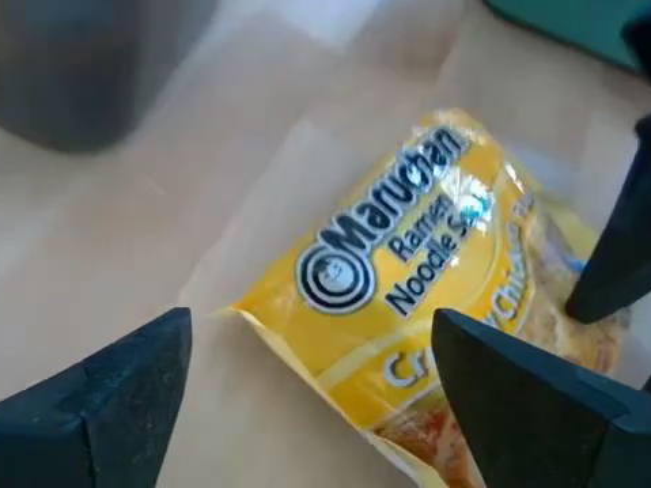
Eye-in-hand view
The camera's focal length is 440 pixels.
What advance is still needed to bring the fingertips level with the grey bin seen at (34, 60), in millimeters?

34 millimeters.

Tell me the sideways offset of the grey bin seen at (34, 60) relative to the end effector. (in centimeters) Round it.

8 centimeters to the left.

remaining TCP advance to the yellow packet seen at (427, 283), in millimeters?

32 millimeters.

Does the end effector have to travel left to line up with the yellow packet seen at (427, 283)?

No.

